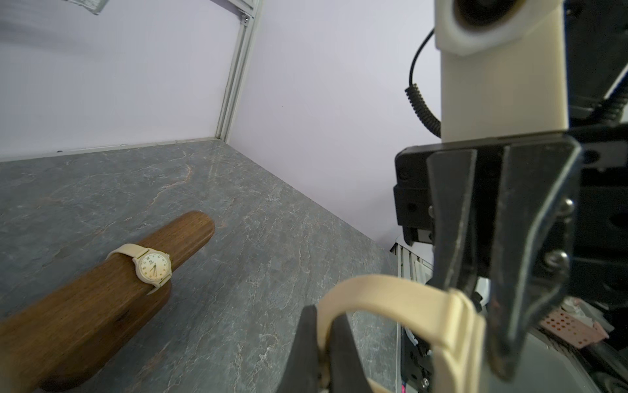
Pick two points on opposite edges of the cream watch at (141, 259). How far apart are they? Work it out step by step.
True size ≈ 5.8 cm
Opposite edges: (124, 244), (166, 281)
Apparent size = √((166 − 124)² + (281 − 244)²) = 56 px
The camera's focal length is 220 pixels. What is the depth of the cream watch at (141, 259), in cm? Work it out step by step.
Distance = focal length × true size ÷ apparent size = 220 × 5.8 ÷ 56 = 22.8 cm
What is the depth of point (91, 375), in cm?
21.4
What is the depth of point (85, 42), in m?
0.408
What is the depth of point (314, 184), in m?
0.741
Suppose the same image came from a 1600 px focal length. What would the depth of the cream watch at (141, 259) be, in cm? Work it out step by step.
Distance = focal length × true size ÷ apparent size = 1600 × 5.8 ÷ 56 = 165.7 cm
